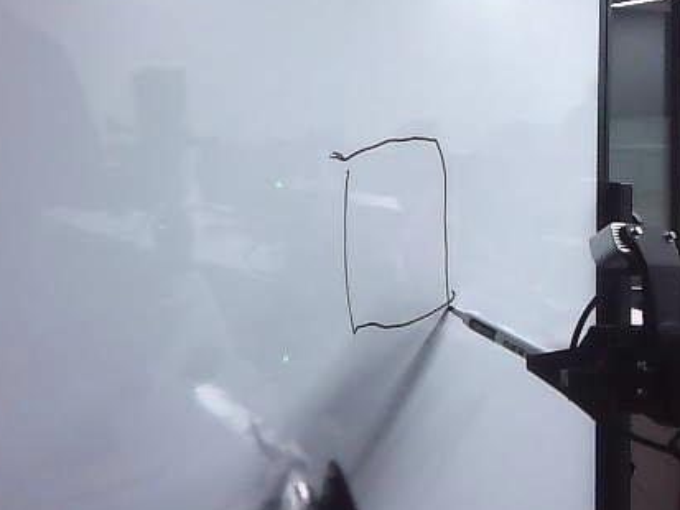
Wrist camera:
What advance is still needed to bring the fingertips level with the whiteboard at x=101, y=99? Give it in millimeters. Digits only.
346
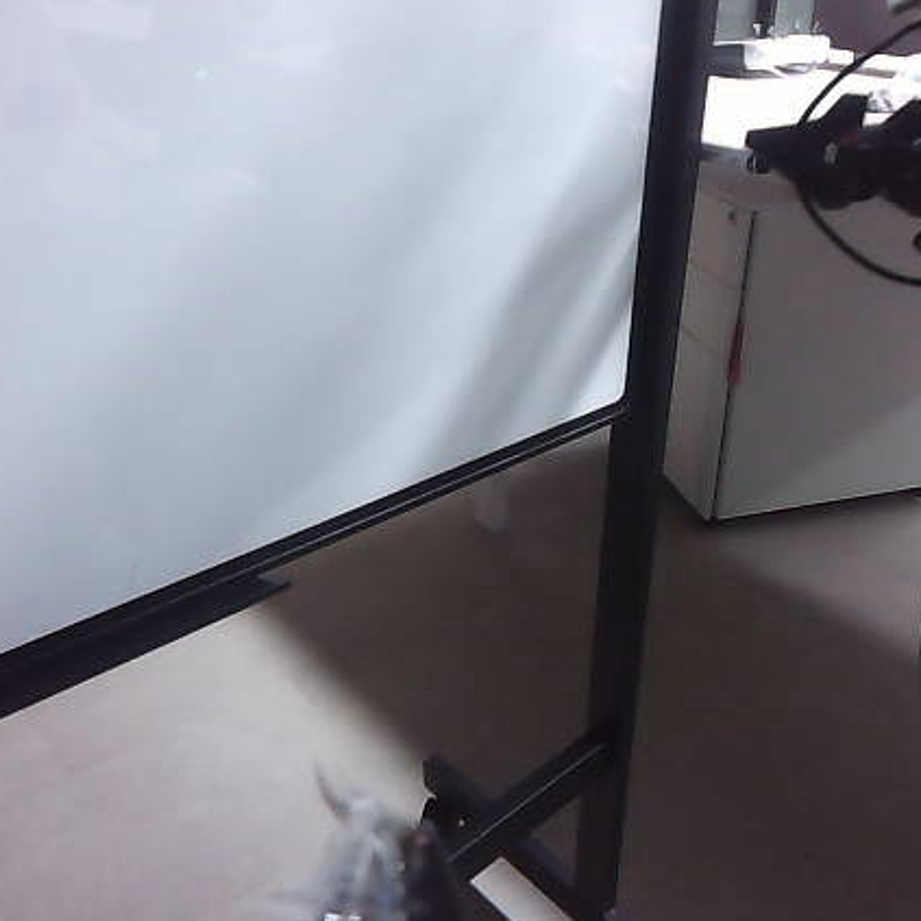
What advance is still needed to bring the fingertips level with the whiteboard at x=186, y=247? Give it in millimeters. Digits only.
372
